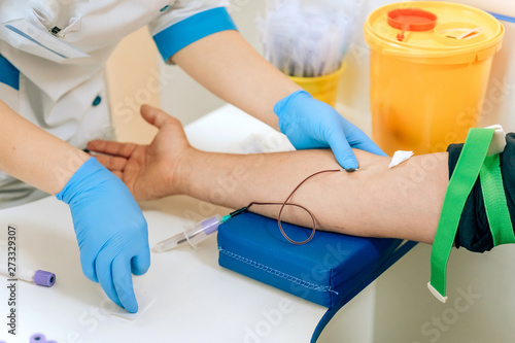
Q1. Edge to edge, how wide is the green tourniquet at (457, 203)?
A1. 23 millimeters

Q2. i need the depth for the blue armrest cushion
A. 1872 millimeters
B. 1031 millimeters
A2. B

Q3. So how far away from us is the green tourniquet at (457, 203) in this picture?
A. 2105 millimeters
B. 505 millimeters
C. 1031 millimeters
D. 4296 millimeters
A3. C

